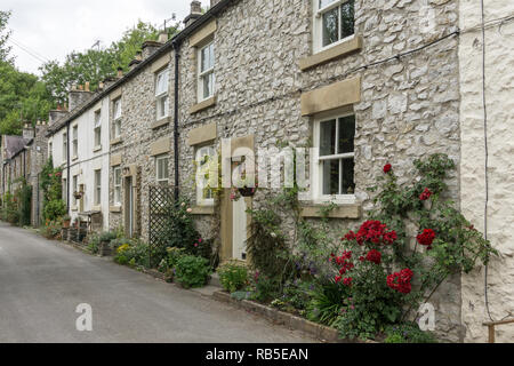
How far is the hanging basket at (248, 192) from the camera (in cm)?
869.1
